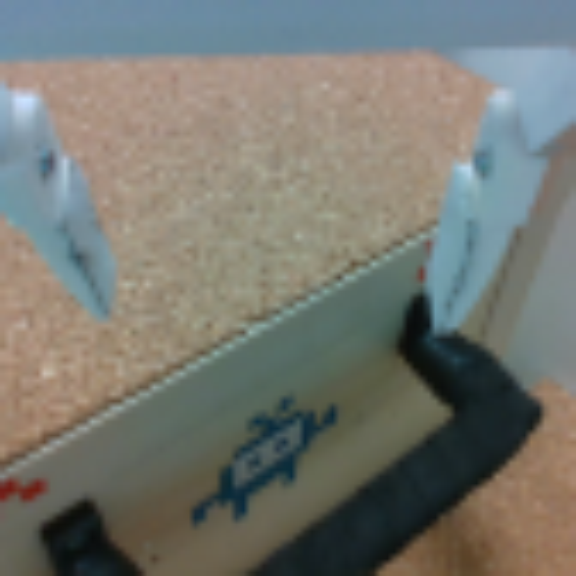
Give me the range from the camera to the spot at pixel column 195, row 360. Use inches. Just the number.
10.3
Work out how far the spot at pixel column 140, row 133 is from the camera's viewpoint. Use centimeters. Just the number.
35.3
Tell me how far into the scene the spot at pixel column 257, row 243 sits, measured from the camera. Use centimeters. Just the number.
30.0
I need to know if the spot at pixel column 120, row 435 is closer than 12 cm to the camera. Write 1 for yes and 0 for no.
0
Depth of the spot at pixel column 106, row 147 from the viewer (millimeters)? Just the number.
344
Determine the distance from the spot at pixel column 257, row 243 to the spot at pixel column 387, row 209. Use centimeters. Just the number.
6.1
